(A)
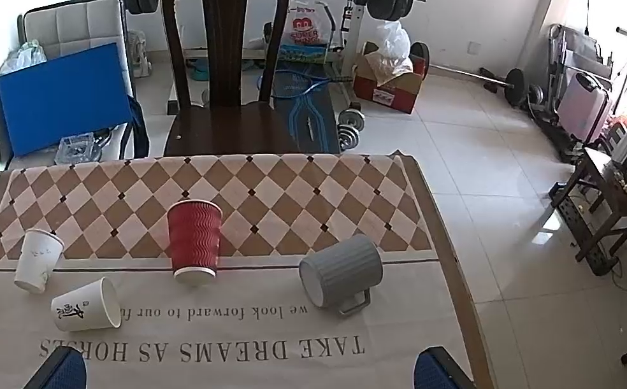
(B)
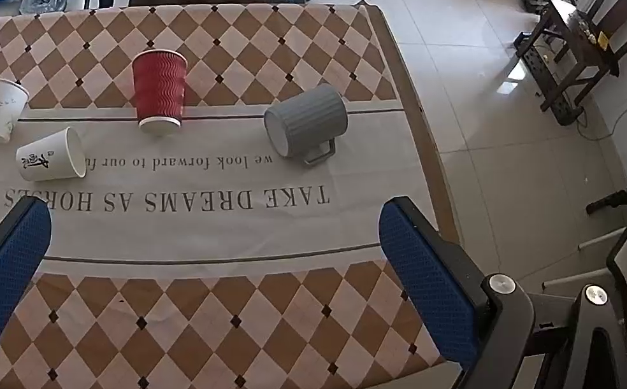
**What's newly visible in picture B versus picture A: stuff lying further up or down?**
Down

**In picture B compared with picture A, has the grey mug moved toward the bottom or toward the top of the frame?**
Toward the top

